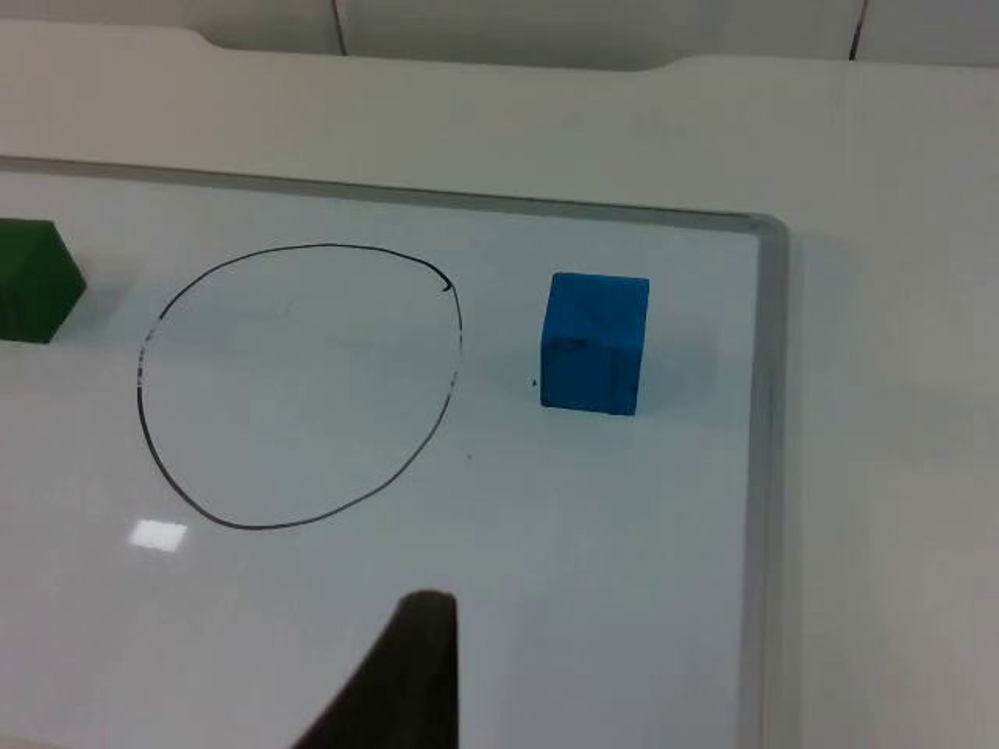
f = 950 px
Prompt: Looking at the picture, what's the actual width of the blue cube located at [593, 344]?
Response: About 4.7 centimetres across.

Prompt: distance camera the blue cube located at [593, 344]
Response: Approximately 44.1 centimetres.

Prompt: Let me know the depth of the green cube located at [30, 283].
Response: The green cube located at [30, 283] sits about 52.1 centimetres away.

